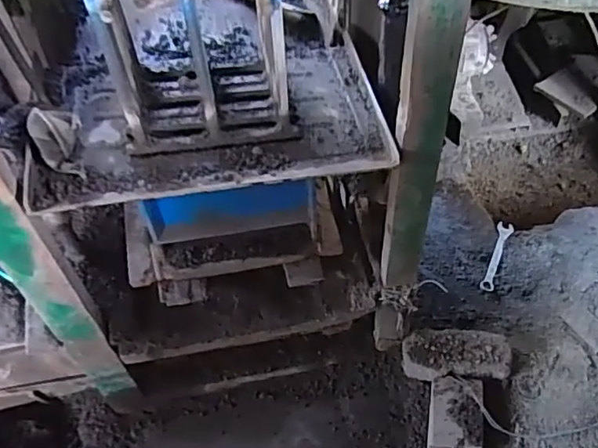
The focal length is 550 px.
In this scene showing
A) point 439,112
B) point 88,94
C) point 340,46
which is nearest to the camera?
point 439,112

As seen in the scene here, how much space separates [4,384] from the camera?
1.310 meters

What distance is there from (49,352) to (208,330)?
0.318 m

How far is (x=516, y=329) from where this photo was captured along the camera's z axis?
1509mm

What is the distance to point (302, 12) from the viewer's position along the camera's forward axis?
142.9 centimetres

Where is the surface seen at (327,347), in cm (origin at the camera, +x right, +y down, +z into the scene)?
(8.2, 34.5, 150.8)

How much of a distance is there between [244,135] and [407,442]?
2.916ft

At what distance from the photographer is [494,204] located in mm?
2519

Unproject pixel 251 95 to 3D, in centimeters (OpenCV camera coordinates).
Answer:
(-7.7, -23.7, 112.4)

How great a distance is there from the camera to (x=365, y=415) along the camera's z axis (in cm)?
143.7

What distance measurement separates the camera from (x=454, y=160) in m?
2.002

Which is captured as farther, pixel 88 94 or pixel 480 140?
pixel 480 140

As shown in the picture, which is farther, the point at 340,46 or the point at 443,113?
the point at 340,46

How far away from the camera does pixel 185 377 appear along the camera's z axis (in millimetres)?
1492

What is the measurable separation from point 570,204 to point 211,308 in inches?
78.95

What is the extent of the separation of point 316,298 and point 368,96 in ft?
1.582

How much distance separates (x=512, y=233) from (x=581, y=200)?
93.5cm

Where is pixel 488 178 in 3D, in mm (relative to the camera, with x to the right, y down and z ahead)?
(944, -226, 2642)

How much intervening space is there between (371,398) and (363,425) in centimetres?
7.7

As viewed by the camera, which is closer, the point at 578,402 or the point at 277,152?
the point at 277,152

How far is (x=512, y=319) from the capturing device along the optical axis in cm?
155.6

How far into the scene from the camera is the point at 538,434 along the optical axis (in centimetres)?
125.8

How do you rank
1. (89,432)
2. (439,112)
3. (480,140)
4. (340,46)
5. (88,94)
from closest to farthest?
(439,112) < (88,94) < (340,46) < (89,432) < (480,140)
